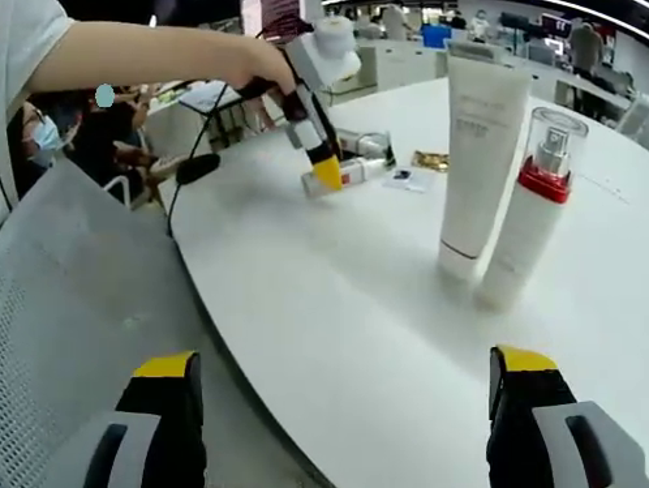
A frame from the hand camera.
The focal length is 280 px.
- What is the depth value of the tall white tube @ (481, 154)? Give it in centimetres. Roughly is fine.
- 16cm
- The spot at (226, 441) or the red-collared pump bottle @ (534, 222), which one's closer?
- The red-collared pump bottle @ (534, 222)
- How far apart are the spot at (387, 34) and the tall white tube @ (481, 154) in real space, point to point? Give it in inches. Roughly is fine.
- 171in
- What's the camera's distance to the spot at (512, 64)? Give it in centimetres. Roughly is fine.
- 151cm
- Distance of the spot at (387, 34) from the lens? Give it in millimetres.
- 3161mm
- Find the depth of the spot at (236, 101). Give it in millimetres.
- 461mm
